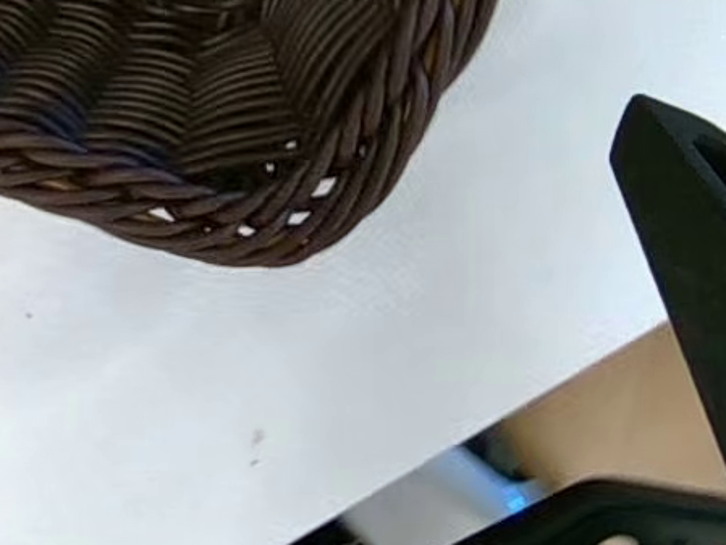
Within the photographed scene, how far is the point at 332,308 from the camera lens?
0.34m

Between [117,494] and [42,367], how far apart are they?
0.167 feet

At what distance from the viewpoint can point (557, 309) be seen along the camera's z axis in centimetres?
34.5

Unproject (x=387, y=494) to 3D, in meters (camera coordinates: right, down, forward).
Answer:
(0.005, 0.072, 0.359)

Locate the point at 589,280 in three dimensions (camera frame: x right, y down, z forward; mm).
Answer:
(66, 2, 343)

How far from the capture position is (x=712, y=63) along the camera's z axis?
1.068ft

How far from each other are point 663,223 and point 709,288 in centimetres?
1.1

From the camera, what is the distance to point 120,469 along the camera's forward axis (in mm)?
348

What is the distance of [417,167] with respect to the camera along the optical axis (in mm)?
327

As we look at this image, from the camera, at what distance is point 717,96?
1.075ft

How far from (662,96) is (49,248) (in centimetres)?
18.9

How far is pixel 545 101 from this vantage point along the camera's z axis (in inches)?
12.78

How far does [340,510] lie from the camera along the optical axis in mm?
359

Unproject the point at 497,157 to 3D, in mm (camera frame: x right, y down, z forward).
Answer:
(38, -35, 328)

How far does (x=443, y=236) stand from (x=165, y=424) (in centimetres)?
10.8

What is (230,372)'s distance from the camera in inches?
13.44
